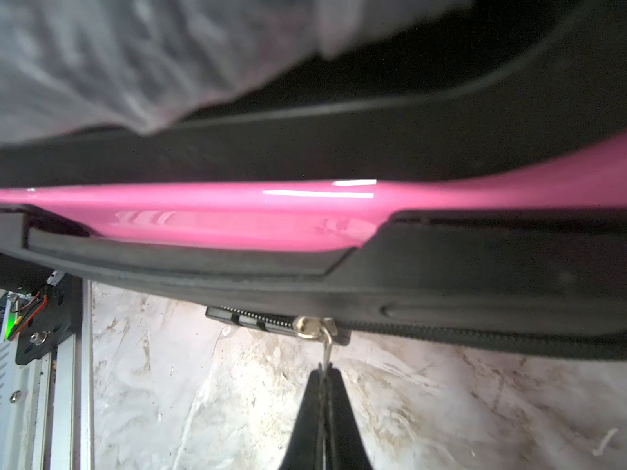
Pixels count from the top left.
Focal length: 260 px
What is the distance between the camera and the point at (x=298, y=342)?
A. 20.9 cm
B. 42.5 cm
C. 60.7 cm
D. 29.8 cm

A.

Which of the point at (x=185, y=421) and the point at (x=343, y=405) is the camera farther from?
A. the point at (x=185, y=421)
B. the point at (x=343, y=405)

A.

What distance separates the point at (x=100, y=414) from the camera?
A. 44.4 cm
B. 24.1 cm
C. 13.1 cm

B.

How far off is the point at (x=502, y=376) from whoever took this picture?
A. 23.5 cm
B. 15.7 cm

B.

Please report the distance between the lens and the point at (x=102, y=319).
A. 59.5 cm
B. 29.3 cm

B.

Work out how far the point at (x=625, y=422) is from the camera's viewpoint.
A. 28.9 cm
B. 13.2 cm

B.

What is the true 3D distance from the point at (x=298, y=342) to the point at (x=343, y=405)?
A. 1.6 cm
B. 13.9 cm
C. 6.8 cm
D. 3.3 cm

B.

